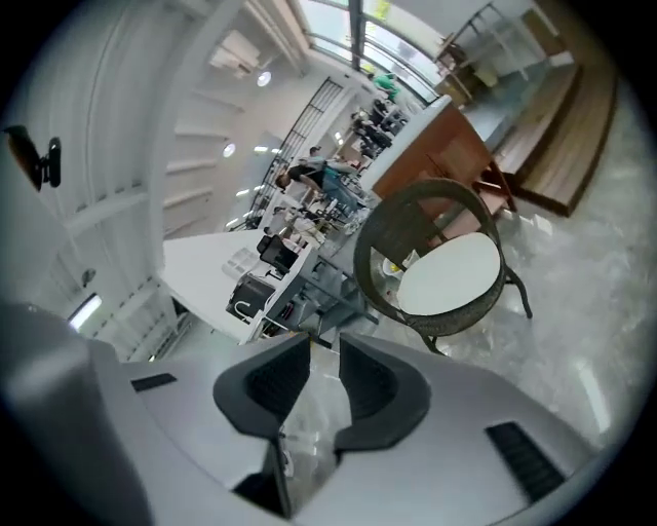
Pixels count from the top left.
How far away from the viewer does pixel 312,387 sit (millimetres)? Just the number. 1386
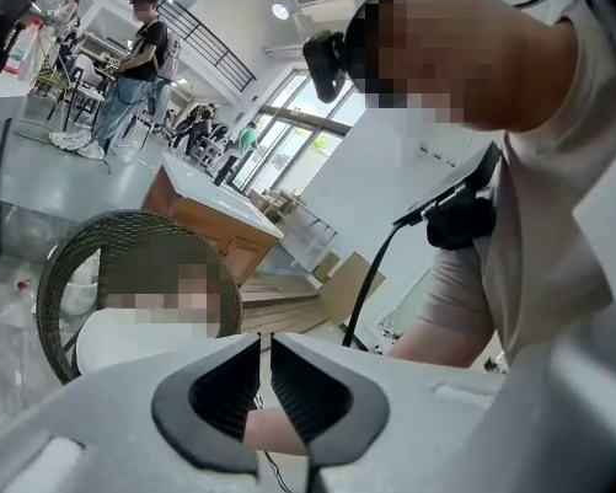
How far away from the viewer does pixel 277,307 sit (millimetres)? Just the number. 1716
